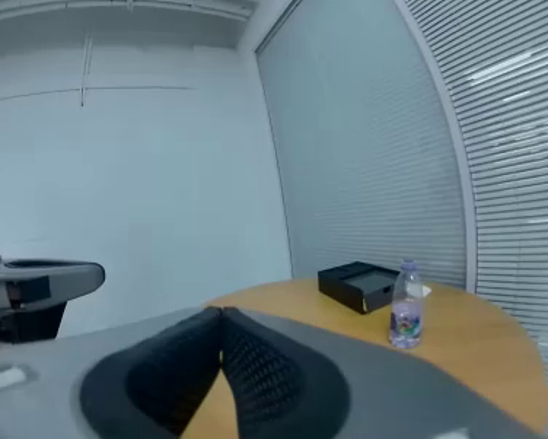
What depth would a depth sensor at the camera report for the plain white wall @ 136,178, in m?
1.25
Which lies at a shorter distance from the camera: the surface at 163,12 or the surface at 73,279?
surface at 73,279
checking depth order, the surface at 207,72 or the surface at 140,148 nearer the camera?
surface at 140,148
